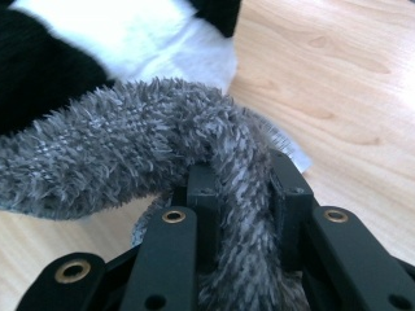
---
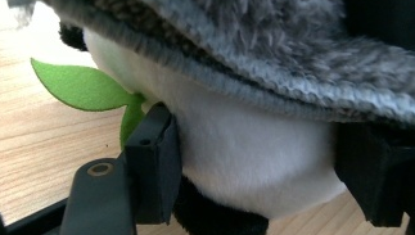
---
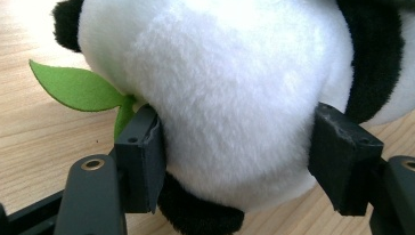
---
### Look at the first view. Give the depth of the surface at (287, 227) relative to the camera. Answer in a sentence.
As far as I can tell, the surface at (287, 227) is 75 mm from the camera.

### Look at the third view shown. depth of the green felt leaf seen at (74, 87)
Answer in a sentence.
Seen from the camera, the green felt leaf seen at (74, 87) lies at a depth of 107 mm.

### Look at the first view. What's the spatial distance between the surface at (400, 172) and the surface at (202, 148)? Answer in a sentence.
The actual distance between the surface at (400, 172) and the surface at (202, 148) is close to 142 mm.

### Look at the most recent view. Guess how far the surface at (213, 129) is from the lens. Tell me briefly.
The depth of the surface at (213, 129) is 94 mm.

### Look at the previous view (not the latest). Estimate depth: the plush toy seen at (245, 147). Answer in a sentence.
Seen from the camera, the plush toy seen at (245, 147) lies at a depth of 101 mm.

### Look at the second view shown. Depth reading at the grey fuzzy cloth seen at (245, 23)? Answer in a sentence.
As far as I can tell, the grey fuzzy cloth seen at (245, 23) is 78 mm from the camera.

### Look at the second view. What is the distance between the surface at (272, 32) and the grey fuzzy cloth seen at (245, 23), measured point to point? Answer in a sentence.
The distance separating the surface at (272, 32) and the grey fuzzy cloth seen at (245, 23) is roughly 10 mm.

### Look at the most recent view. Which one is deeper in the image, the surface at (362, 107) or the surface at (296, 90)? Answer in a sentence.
Of the surface at (296, 90) and the surface at (362, 107), the one farther from the camera is the surface at (362, 107).

